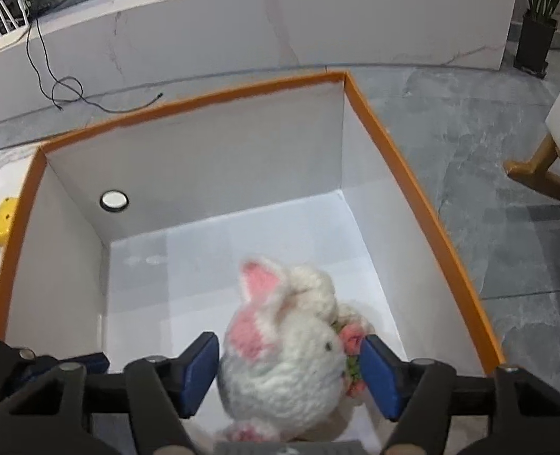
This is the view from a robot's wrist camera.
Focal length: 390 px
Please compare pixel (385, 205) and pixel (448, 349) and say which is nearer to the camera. Pixel (448, 349).
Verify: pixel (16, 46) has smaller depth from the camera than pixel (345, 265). No.
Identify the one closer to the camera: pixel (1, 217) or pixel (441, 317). Pixel (441, 317).
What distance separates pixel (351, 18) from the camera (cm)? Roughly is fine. 108 cm.
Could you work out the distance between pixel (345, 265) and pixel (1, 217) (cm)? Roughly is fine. 34 cm.
